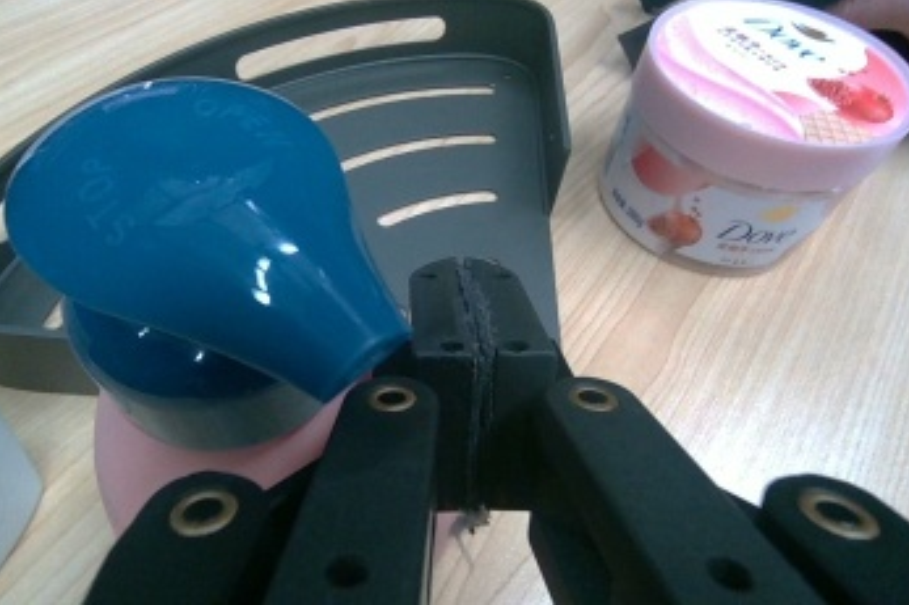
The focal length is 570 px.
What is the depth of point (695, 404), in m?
0.206
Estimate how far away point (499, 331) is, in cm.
8.6
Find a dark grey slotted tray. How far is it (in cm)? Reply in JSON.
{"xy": [457, 95], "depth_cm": 30.3}
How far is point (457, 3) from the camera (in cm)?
29.7
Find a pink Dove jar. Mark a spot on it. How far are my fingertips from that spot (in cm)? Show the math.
Where the fingertips would meet: pixel (454, 328), depth ~ 11.4 cm
Pink Dove jar: pixel (779, 100), depth ~ 19.5 cm
Ahead = object depth - fingertip depth = 19.5 - 11.4 = 8.1 cm
Right of the fingertips ~ 11.9 cm
Down from the fingertips ~ -7.3 cm
Total distance = sqrt(ahead**2 + right**2 + down**2) = sqrt(8.1**2 + 11.9**2 + (-7.3)**2) = 16.1 cm
